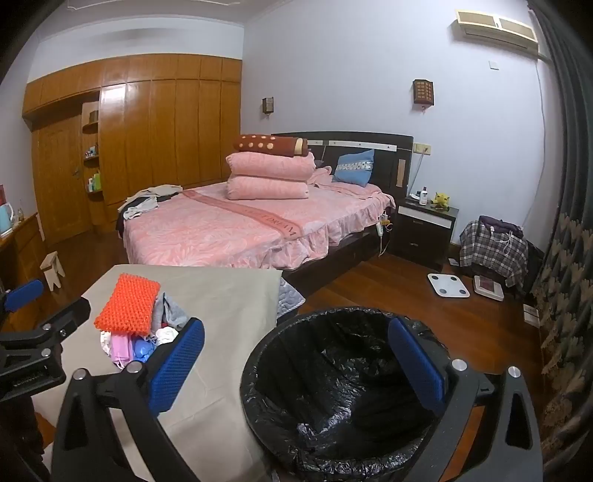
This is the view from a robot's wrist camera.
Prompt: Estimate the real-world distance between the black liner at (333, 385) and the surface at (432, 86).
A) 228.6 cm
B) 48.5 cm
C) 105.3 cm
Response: A

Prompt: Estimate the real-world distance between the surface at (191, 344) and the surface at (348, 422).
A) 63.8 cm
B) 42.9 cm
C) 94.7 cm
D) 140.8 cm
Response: B

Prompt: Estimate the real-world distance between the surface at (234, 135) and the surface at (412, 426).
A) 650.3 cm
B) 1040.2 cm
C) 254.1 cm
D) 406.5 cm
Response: D

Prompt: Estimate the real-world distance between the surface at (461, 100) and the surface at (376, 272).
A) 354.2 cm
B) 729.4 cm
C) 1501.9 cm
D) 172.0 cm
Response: D

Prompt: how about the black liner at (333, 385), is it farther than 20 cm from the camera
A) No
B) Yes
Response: B

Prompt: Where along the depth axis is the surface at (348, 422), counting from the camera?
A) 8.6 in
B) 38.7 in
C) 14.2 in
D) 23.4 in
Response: C

